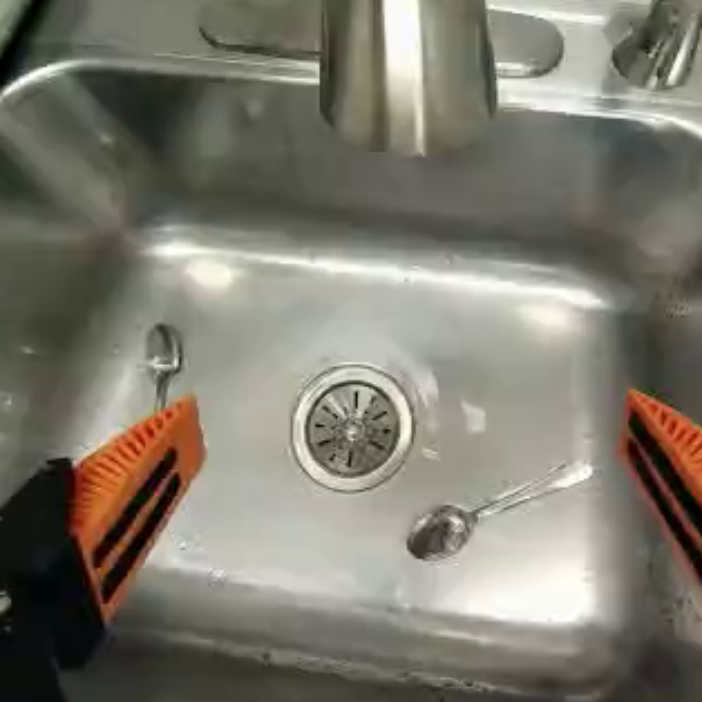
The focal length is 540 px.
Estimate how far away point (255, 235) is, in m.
0.531
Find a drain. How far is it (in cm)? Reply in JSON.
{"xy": [354, 428], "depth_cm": 49.8}
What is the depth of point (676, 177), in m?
0.384
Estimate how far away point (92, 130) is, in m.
0.429
